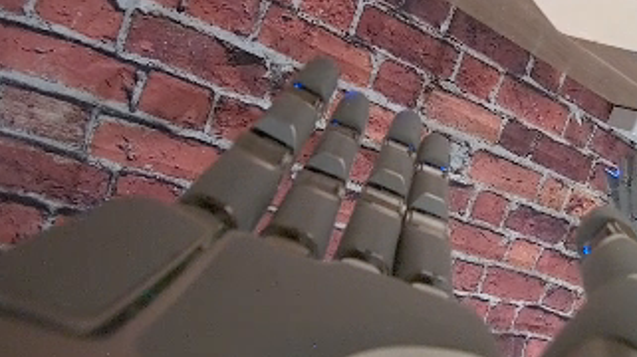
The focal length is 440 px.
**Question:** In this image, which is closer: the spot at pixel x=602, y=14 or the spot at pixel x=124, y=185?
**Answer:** spot at pixel x=602, y=14

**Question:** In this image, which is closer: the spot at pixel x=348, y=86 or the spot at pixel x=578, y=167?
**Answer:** spot at pixel x=348, y=86

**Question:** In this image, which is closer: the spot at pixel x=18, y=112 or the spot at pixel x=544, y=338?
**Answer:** spot at pixel x=18, y=112

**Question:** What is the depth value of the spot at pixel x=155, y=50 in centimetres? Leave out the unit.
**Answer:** 70.0

